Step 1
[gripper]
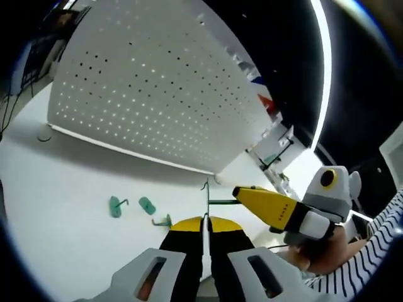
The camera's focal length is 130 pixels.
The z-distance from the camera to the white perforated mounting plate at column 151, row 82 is 9.4 inches.
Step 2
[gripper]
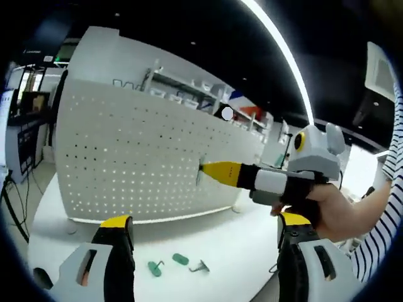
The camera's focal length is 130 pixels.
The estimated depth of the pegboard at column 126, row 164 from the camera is 11.1 inches.
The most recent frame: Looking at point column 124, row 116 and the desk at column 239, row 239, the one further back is the desk at column 239, row 239.
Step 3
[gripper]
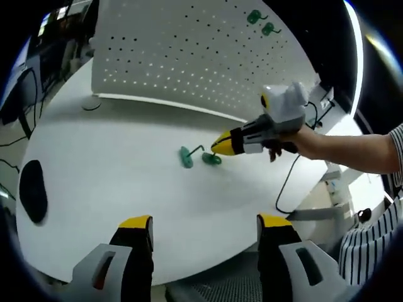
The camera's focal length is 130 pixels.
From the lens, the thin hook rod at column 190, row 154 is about 10.1 inches away.
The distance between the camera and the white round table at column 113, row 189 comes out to 6.4 inches.
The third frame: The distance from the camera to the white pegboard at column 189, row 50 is 8.9 inches.
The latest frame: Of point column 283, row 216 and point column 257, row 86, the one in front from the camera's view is point column 283, row 216.
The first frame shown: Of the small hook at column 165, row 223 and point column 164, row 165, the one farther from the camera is point column 164, row 165.
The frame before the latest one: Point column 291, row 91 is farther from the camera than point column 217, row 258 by 96.2 inches.
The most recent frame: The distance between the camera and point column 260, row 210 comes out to 10.6 inches.
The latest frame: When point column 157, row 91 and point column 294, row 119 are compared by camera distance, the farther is point column 157, row 91.
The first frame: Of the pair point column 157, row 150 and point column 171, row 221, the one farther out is point column 157, row 150.
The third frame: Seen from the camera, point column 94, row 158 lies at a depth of 6.7 inches.
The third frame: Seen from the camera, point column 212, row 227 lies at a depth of 7.9 inches.
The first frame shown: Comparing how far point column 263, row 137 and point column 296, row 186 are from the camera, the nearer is point column 296, row 186.
